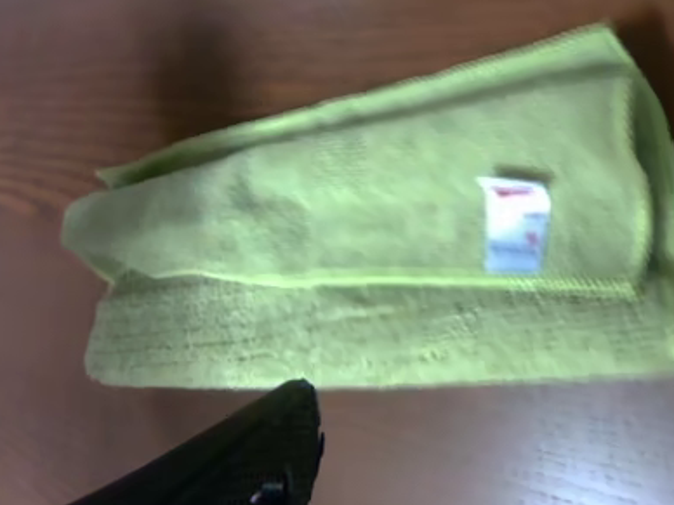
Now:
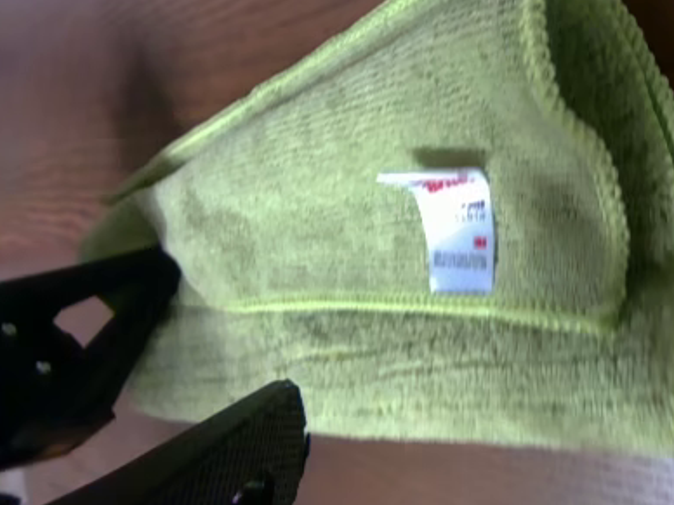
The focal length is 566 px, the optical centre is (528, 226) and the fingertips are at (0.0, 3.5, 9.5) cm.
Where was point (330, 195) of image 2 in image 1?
[401, 195]
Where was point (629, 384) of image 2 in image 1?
[647, 329]
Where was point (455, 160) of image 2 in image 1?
[531, 178]
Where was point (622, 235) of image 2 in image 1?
[648, 240]
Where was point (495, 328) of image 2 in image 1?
[538, 293]
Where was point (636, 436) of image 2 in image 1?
[643, 362]
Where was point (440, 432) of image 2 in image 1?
[474, 372]
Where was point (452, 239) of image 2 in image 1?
[507, 234]
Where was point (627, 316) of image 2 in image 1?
[645, 289]
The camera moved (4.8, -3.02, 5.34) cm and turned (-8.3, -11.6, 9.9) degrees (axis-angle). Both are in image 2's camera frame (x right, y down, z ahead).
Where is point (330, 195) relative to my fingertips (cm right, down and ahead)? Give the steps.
Same point in image 1: (401, 195)
Lens distortion: small
Without the rotation = (401, 195) rotated by (8.3, 11.6, -9.9) degrees = (506, 126)
Shift in x = 506 - 330 = 176 px
Pixels from centre = 506 - 528 = -22 px
Depth = (focal length * move right - pixels from centre * move ahead) / shift = (566 * 4.8 - (-22) * 5.34) / 176 = (2716.8 - (-117.48)) / 176 = 2834.28 / 176 = 16.1 cm
Right of the camera = (x - centre x) * depth / focal length = (330 - 528) * 16.1 / 566 = -5.6 cm
Down from the camera = (y - centre y) * depth / focal length = (195 - 226) * 16.1 / 566 = -0.9 cm
From the fingertips = (right, down, depth) - fingertips = (-5.6, -0.9, 16.1) - (0.0, 3.5, 9.5) = (-5.6, -4.4, 6.6) cm
Would closing now pinch that exact spot? no
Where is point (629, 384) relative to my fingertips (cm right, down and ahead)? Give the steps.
Same point in image 1: (647, 329)
Lens distortion: small
Without the rotation = (647, 329) rotated by (8.3, 11.6, -9.9) degrees = (781, 217)
Shift in y = 217 - 384 = -167 px
Pixels from centre = 217 - 226 = -9 px
Depth = (focal length * move down - pixels from centre * move ahead) / shift = (566 * (-3.02) - (-9) * 5.34) / (-167) = (-1709.32 - (-48.06)) / (-167) = -1661.26 / (-167) = 9.9 cm
Right of the camera = (x - centre x) * depth / focal length = (629 - 528) * 9.9 / 566 = 1.8 cm
Down from the camera = (y - centre y) * depth / focal length = (384 - 226) * 9.9 / 566 = 2.8 cm
From the fingertips = (right, down, depth) - fingertips = (1.8, 2.8, 9.9) - (0.0, 3.5, 9.5) = (1.8, -0.7, 0.4) cm
Would closing now pinch that exact spot? maybe
